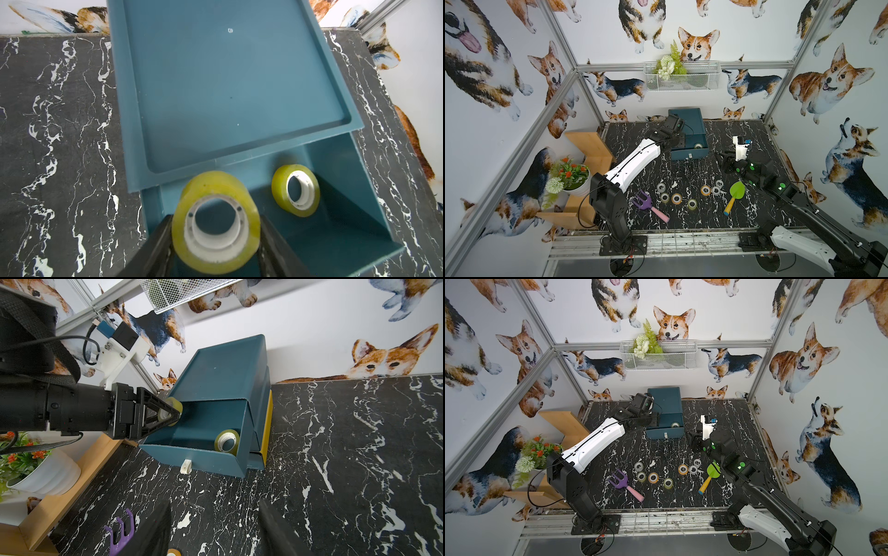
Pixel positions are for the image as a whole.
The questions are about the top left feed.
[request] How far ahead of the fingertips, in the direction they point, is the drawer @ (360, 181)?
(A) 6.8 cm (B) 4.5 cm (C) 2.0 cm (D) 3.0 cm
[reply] B
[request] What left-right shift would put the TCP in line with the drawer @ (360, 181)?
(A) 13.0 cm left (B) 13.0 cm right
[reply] B
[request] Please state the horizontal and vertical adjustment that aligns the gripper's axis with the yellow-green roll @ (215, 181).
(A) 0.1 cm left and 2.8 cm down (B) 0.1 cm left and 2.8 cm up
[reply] B
